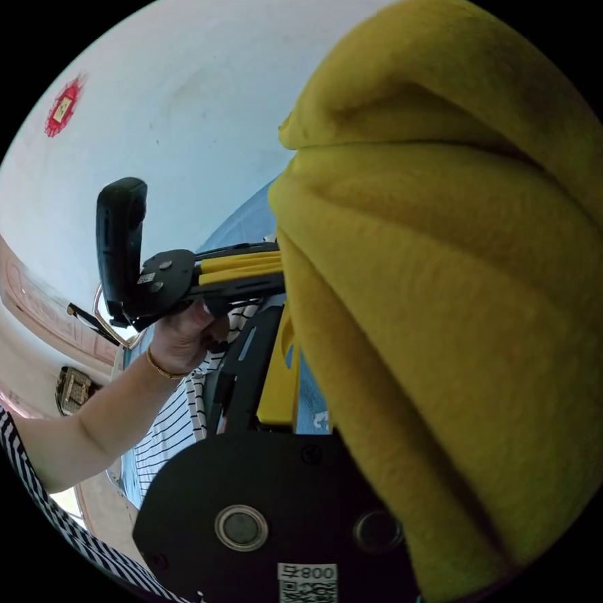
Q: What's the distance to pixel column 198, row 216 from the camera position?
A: 82.2 centimetres
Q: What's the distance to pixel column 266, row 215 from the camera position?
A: 58.3 centimetres
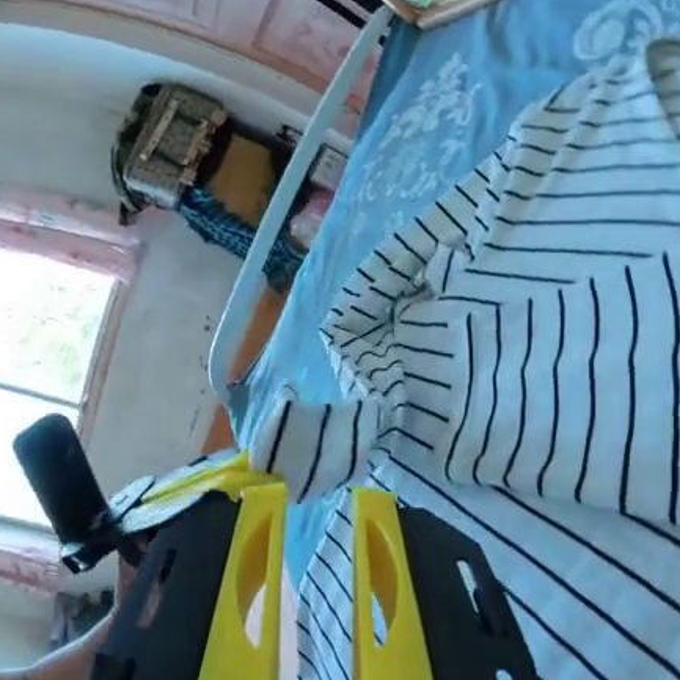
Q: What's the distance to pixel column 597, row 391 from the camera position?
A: 26.8 centimetres
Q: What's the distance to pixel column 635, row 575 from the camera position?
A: 18.6 centimetres
